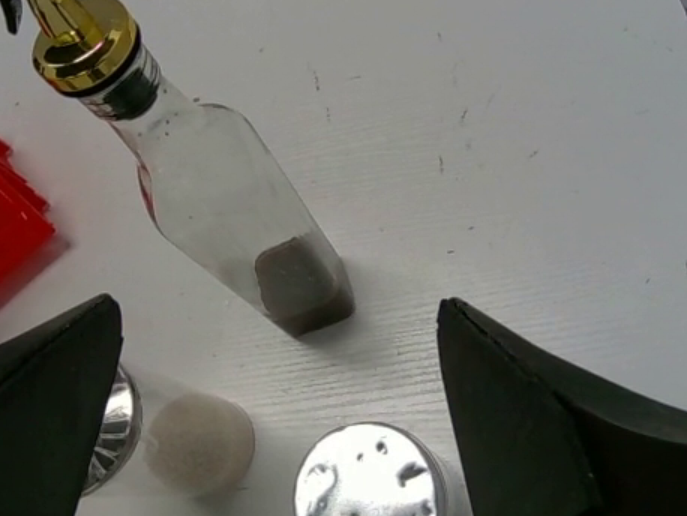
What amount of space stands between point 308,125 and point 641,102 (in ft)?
0.791

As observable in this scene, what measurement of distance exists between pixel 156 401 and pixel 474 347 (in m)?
0.208

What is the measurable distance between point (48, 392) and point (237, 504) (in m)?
0.306

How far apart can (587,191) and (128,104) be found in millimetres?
314

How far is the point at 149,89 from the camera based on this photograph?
194 mm

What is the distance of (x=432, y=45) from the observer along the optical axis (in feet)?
1.551

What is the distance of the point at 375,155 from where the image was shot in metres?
0.449

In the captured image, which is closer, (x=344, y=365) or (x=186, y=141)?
(x=186, y=141)

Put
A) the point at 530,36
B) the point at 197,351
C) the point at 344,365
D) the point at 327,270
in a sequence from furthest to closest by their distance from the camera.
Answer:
the point at 530,36
the point at 197,351
the point at 344,365
the point at 327,270

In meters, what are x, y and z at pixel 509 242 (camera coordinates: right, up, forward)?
(0.110, 0.011, 0.400)

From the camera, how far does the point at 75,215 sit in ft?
1.633

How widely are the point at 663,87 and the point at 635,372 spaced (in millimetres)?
200

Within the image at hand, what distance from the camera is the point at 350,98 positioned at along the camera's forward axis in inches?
18.65

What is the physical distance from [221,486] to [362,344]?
12.8cm

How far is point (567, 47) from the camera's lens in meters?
0.444

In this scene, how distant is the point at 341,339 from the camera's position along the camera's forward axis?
40.3 centimetres

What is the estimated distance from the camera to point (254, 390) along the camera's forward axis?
15.90 inches

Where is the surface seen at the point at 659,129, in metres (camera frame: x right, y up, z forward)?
(0.211, 0.086, 0.404)

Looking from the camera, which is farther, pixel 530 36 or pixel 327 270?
pixel 530 36

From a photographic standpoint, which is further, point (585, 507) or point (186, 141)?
point (186, 141)

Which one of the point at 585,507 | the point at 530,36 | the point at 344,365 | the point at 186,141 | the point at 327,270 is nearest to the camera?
the point at 585,507

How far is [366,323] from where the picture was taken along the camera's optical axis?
0.403m

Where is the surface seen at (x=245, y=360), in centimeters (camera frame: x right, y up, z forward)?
(-7.0, -7.2, 41.4)
